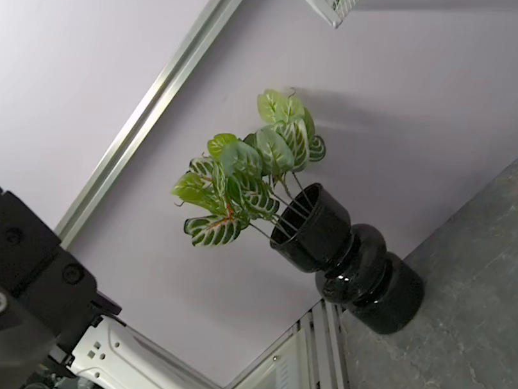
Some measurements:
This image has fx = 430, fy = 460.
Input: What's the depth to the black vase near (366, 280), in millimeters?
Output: 497
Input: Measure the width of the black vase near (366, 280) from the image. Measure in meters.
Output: 0.096
